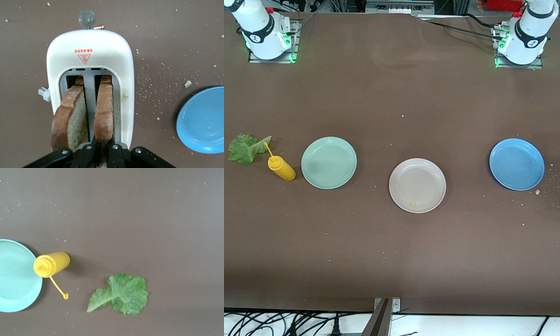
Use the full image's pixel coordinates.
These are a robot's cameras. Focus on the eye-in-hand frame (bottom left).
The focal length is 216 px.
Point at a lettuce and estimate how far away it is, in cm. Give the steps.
Position in the image: (122, 294)
Edges: (94, 292), (147, 295)
Size in the image = sqrt((147 - 94)**2 + (295 - 292)**2) = 53 px
Actual size ~ 14.7 cm
Depth = focal length * actual size / size in the image = 216 * 14.7 / 53 = 59.9 cm
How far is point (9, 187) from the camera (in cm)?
55.9
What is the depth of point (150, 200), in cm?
56.2
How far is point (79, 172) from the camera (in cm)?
55.1
